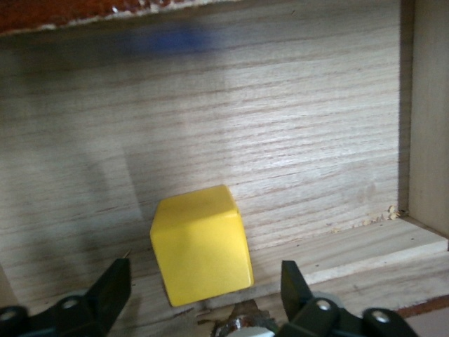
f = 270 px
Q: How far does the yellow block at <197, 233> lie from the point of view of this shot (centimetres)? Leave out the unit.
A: 14.2
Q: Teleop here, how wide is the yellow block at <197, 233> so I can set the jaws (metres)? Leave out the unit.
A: 0.048
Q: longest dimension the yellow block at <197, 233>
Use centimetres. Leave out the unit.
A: 6.8
